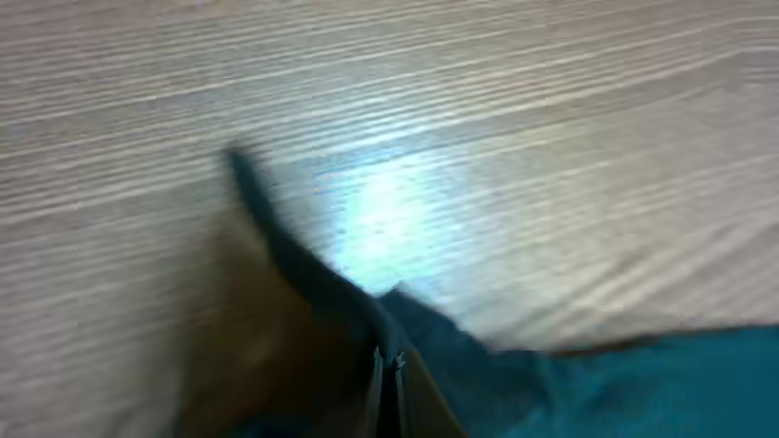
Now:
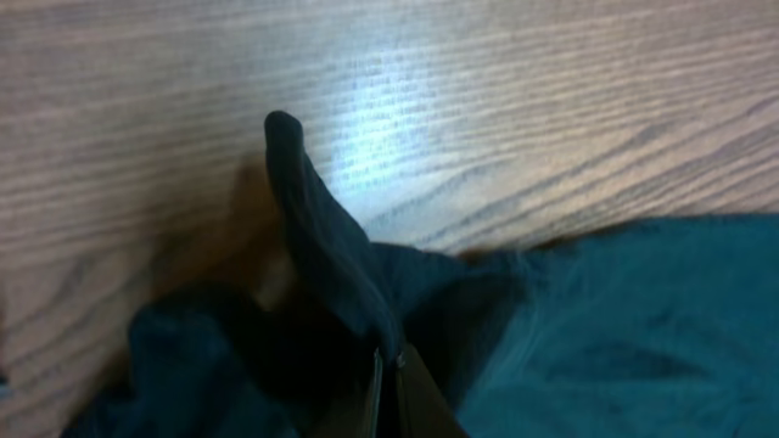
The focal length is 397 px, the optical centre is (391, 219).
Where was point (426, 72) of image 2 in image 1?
[423, 228]
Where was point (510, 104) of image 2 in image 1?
[498, 248]
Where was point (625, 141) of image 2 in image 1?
[605, 272]
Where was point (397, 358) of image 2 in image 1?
on the gripper
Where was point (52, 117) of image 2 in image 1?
[112, 288]
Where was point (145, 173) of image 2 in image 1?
[183, 331]
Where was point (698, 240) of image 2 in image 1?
[689, 360]
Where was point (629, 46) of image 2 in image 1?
[598, 192]
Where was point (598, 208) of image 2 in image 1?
[589, 335]
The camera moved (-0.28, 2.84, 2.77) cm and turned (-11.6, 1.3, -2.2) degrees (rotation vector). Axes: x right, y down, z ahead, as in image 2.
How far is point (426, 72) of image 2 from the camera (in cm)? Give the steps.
Same point in image 1: (423, 228)
Lens distortion: small
Corrected for the turn = (423, 228) rotated by (11.6, -1.3, 2.2) degrees = (416, 148)
Shift in y = 148 - 72 = 76 px
Pixels from centre = 148 - 219 = -71 px
Depth = (focal length * move down - pixels from centre * move ahead) / shift = (397 * 2.84 - (-71) * 2.77) / 76 = (1127.48 - (-196.67)) / 76 = 1324.15 / 76 = 17.4 cm
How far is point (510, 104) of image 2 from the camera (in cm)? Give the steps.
Same point in image 1: (498, 248)
Lens distortion: small
Corrected for the turn = (498, 248) rotated by (11.6, -1.3, 2.2) degrees = (489, 171)
Shift in y = 171 - 104 = 67 px
Pixels from centre = 171 - 219 = -48 px
Depth = (focal length * move down - pixels from centre * move ahead) / shift = (397 * 2.84 - (-48) * 2.77) / 67 = (1127.48 - (-132.96)) / 67 = 1260.44 / 67 = 18.8 cm
